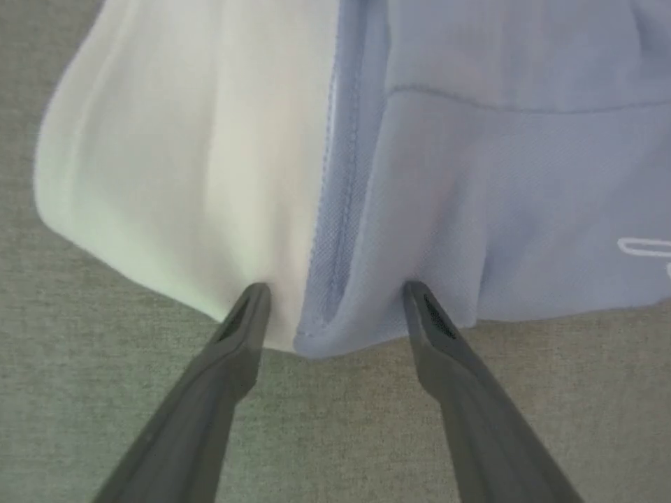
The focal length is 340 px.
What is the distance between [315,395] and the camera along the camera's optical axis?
11.6cm

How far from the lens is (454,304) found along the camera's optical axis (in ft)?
0.375

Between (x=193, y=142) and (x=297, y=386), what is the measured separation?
0.085 meters

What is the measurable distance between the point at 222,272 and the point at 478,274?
85 millimetres

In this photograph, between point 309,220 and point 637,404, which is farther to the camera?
point 637,404

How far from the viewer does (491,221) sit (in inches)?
4.63

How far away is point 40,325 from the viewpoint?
101 millimetres

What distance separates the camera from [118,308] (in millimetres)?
105

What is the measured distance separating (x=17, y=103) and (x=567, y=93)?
177 mm

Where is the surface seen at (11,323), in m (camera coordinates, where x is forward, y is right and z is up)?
(0.100, -0.094, -0.021)

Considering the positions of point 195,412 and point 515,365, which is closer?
point 195,412

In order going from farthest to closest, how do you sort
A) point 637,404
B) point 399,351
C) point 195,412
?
point 637,404, point 399,351, point 195,412

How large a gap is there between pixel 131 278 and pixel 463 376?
9.8 centimetres

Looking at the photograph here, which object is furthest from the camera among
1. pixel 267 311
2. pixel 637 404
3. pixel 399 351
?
pixel 637 404

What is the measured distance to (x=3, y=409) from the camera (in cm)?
9.9

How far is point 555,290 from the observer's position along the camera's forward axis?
12.1 cm

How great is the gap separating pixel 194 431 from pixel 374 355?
7.2 cm

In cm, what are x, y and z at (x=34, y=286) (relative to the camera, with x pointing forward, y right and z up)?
(10.1, -8.8, -1.0)

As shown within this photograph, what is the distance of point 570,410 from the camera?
0.136 m

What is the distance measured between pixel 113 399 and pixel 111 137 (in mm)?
80

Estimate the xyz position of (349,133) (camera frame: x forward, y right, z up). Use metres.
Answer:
(0.110, 0.005, 0.037)

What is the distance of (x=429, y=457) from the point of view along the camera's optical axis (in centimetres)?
12.5

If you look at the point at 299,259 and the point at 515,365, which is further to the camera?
the point at 515,365
